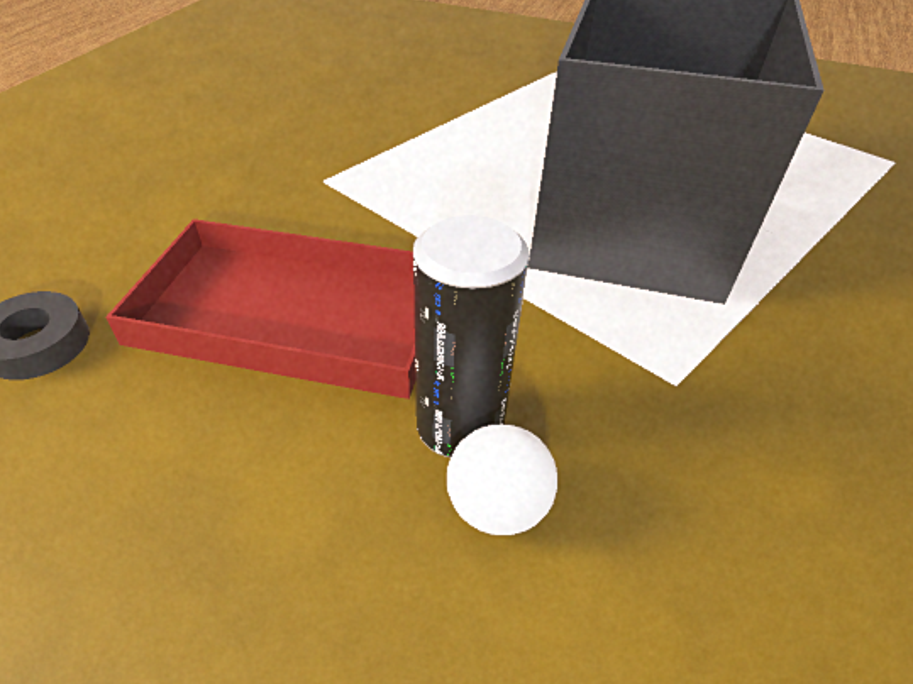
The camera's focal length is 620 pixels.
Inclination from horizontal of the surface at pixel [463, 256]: 0°
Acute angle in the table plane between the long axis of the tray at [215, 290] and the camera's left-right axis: 12°
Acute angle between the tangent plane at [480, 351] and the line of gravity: 0°
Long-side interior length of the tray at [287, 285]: 20.2cm
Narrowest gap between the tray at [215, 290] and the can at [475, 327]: 1.2cm
